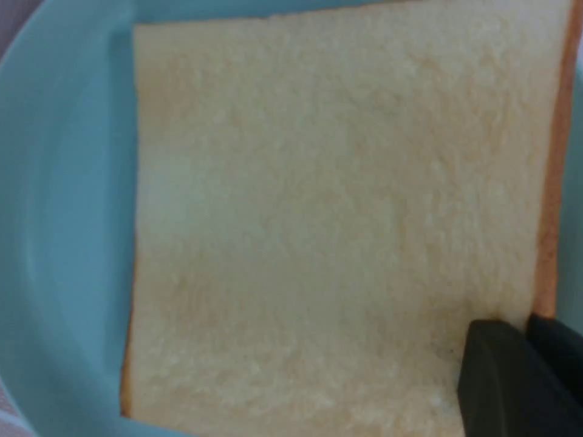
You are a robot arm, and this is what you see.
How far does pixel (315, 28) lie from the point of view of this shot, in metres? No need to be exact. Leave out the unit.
0.14
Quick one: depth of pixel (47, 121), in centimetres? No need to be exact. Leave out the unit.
19
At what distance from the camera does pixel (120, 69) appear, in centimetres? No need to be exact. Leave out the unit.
18
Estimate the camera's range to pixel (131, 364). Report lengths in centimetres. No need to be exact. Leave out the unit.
16
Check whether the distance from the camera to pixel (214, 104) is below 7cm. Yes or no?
No
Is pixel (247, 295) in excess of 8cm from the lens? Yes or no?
Yes
